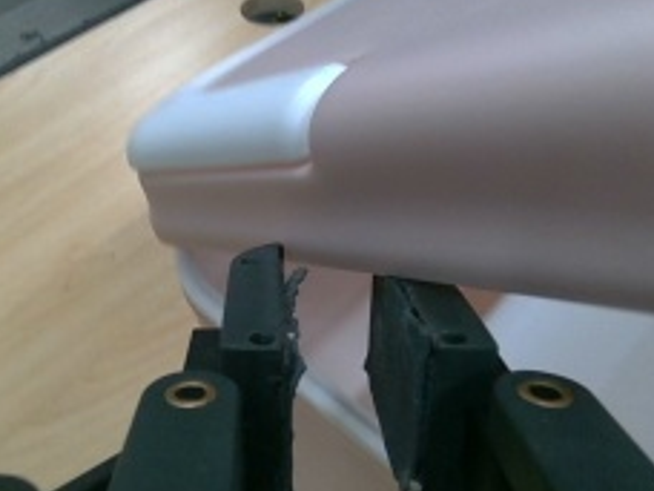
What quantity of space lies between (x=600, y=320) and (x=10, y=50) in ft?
5.117

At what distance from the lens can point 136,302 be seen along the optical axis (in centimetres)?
30.5

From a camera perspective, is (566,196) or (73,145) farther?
(73,145)

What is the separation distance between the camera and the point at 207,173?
0.133 m

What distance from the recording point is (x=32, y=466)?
25.0 cm

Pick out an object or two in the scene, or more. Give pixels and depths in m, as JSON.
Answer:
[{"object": "lid", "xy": [586, 101], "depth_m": 0.068}]

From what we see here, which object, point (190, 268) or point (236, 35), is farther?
point (236, 35)

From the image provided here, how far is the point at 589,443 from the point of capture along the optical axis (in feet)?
0.208

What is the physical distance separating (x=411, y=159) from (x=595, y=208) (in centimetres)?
2.4

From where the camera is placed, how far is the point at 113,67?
1.416ft

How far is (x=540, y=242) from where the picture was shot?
0.257ft

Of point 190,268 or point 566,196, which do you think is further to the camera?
point 190,268

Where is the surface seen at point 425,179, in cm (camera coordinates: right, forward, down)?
(1.3, 8.5, -0.9)

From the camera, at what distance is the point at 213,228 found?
0.151m

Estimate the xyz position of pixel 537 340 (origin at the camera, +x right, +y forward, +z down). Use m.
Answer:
(0.096, 0.297, 0.044)

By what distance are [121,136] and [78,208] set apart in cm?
6.4

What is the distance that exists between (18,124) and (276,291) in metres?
0.366

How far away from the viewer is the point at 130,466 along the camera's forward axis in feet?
0.187
